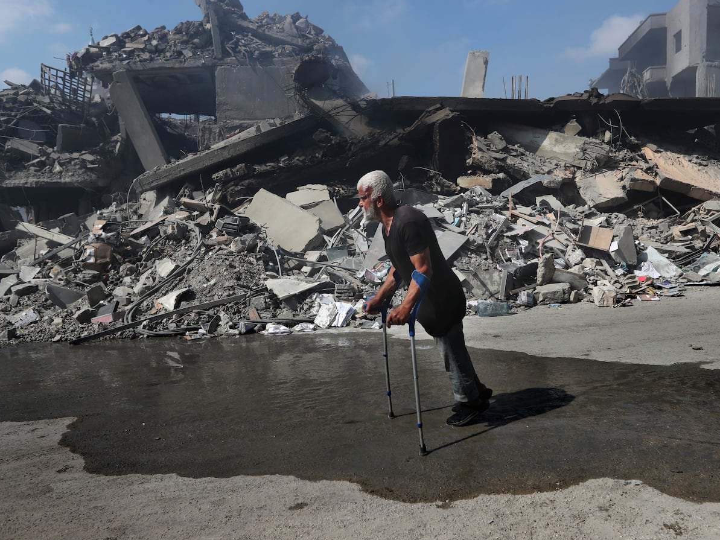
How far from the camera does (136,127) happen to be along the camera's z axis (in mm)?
20771

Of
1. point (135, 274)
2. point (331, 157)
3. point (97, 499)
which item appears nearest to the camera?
point (97, 499)

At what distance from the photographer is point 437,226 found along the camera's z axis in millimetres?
9645

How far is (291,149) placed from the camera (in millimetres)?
15237

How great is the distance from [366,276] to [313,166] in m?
6.35

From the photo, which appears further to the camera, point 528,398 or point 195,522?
point 528,398

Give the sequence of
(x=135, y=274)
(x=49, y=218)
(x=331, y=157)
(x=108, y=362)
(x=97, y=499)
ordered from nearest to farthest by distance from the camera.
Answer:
(x=97, y=499) → (x=108, y=362) → (x=135, y=274) → (x=331, y=157) → (x=49, y=218)

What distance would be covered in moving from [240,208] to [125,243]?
275cm

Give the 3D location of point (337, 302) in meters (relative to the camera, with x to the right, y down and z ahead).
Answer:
(-0.36, 0.54, 8.30)

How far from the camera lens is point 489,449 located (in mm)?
2957

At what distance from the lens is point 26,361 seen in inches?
289

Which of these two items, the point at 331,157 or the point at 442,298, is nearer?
the point at 442,298

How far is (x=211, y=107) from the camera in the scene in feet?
80.7

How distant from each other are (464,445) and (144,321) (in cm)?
699

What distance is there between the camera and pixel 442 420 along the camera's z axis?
3.51 m

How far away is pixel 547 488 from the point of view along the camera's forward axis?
2.44 meters

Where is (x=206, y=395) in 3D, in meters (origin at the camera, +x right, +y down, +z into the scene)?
(-1.44, 1.18, 4.84)

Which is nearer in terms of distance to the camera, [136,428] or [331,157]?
[136,428]

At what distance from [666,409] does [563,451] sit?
100cm

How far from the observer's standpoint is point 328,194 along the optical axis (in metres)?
13.4

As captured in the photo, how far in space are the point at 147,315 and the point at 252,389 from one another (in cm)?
474

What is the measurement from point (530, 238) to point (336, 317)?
4.31 meters

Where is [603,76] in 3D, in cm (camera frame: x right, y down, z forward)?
(2160, -1716, 4236)
